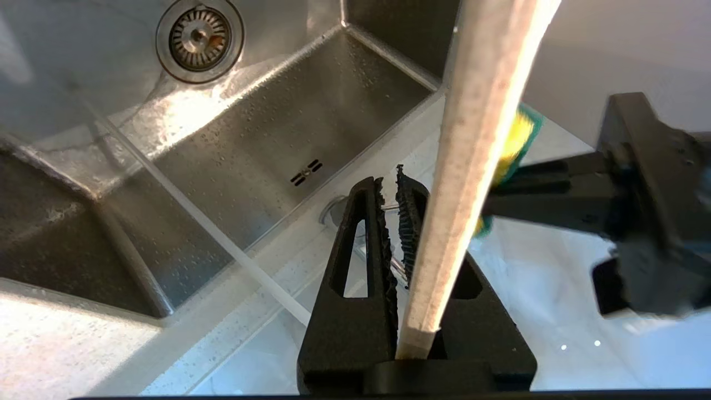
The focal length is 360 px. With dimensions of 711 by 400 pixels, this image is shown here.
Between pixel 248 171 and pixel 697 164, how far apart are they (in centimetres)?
46.6

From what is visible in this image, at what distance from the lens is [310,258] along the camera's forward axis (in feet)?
1.754

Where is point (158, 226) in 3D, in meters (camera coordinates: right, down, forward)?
(-0.262, 0.033, 0.473)

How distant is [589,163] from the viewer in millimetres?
173

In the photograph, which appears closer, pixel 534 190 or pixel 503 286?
pixel 534 190

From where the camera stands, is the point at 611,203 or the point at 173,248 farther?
the point at 173,248

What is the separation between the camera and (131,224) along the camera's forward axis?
0.474 m

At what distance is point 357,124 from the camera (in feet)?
1.777

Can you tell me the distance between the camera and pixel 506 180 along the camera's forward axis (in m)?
0.178

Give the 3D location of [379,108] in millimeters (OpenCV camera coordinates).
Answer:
(40, -147, 553)

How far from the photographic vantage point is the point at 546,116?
0.675 metres

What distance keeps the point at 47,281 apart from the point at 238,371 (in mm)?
275

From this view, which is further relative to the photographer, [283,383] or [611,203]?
[283,383]

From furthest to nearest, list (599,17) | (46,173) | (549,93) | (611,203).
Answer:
1. (549,93)
2. (599,17)
3. (46,173)
4. (611,203)

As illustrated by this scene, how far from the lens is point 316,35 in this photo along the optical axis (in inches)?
22.73

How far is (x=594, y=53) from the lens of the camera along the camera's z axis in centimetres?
53.5

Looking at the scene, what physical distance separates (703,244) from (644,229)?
0.064 feet

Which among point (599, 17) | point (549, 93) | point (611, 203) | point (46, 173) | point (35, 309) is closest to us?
point (611, 203)

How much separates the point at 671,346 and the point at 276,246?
566 mm

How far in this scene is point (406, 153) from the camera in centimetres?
60.8

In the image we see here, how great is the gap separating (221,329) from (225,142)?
266 millimetres

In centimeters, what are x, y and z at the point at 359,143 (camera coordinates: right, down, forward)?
(0.7, -8.8, 52.9)

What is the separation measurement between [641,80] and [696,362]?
15.85 inches
